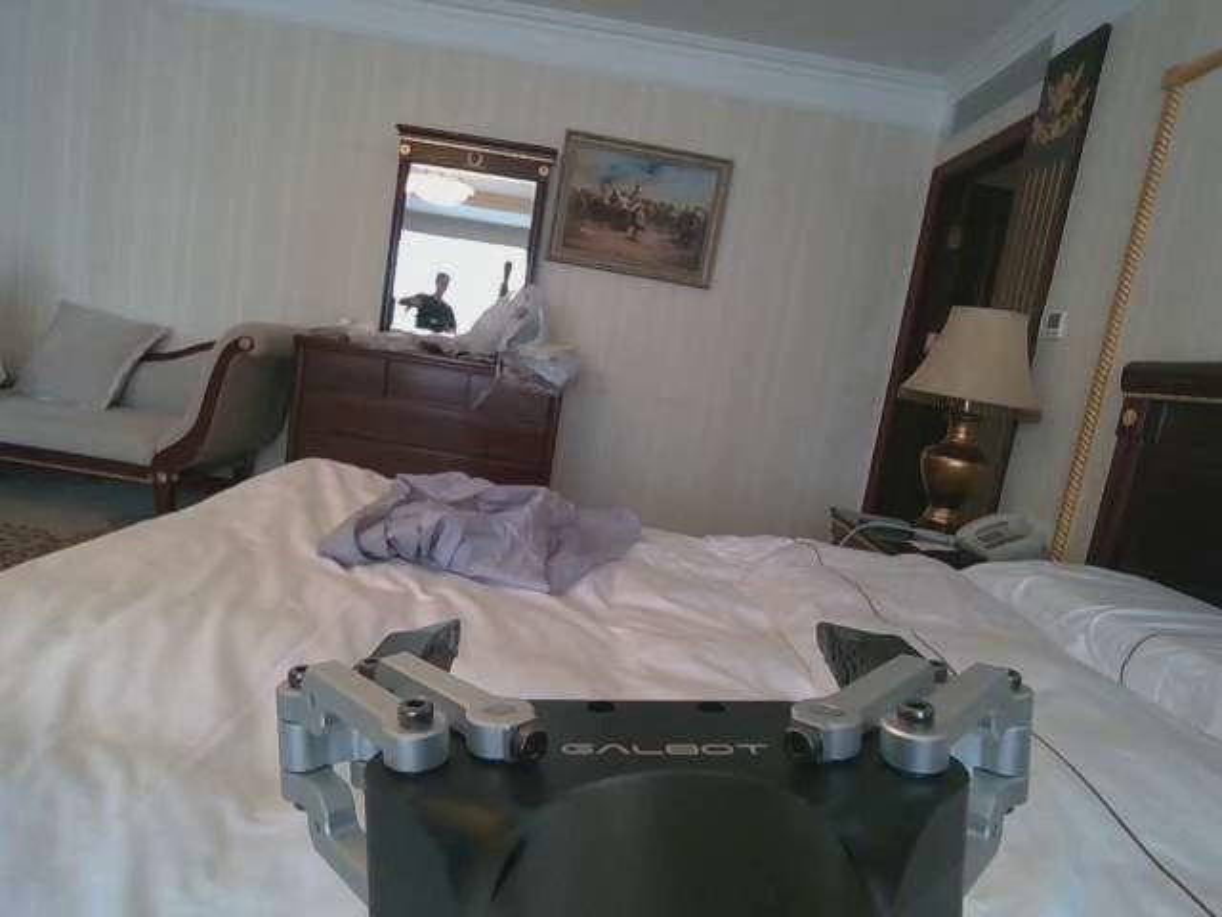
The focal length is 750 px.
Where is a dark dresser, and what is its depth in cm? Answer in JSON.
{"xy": [422, 405], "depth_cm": 321.4}
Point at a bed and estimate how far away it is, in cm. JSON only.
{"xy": [155, 633], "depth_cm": 80.7}
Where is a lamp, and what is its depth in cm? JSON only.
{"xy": [972, 409], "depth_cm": 238.6}
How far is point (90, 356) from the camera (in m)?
3.417
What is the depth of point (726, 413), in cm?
370.3
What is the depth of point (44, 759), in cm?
59.2
